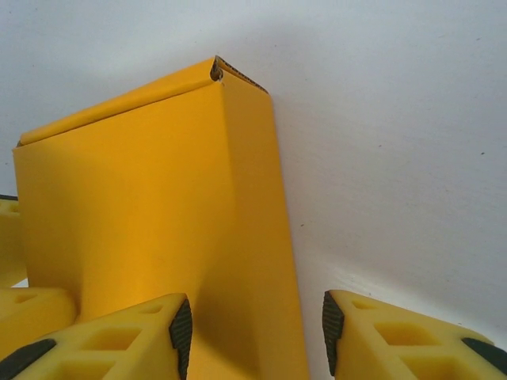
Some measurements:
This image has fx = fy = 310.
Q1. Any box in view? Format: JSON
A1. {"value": true}

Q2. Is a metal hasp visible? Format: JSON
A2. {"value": false}

